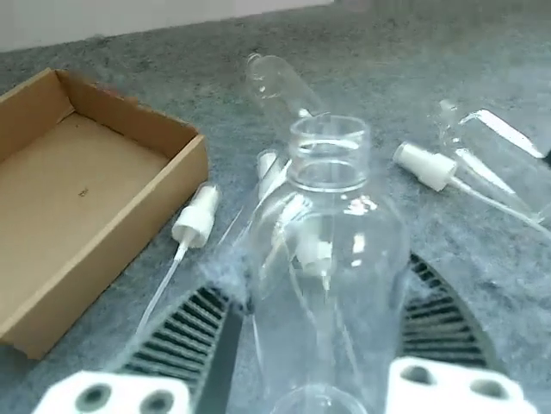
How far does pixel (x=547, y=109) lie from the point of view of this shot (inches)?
about 13 in

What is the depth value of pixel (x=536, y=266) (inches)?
about 9 in

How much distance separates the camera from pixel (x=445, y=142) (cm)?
about 30 cm

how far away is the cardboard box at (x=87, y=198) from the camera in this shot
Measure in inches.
about 11 in

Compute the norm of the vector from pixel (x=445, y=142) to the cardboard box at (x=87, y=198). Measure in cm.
about 27 cm

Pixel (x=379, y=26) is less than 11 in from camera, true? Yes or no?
no

